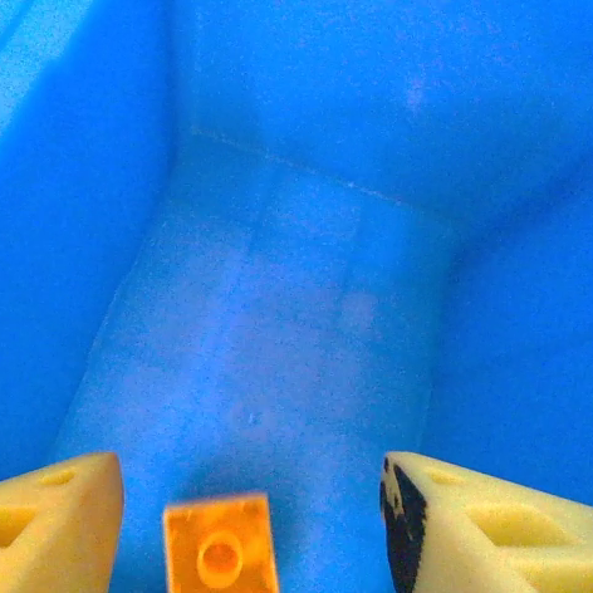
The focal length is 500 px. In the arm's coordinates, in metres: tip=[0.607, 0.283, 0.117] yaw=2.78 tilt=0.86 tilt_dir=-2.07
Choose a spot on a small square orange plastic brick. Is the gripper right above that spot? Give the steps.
Small square orange plastic brick: pixel (221, 557)
Going straight down, the gripper lands at: (212, 486)
Offset right in the image ≈ 0.002 m
Offset up in the image ≈ -0.020 m
Image right, in the arm's axes = (cos(yaw), sin(yaw)) = (cos(2.78), sin(2.78)) = (-0.935, 0.354)
Image up, in the arm's axes = (-sin(yaw), cos(yaw)) = (-0.354, -0.935)
Move = offset right × image right + offset up × image up = 0.002 × (-0.935, 0.354) + (-0.020) × (-0.354, -0.935) = (0.005, 0.019) m
New position = tip + move = (0.607, 0.283) + (0.005, 0.019) = (0.612, 0.302) m
Distance to move = √(0.005² + 0.019²) = 0.01965 m
Lined up (within 0.02 m)? 0.01965 < 0.02, so yes
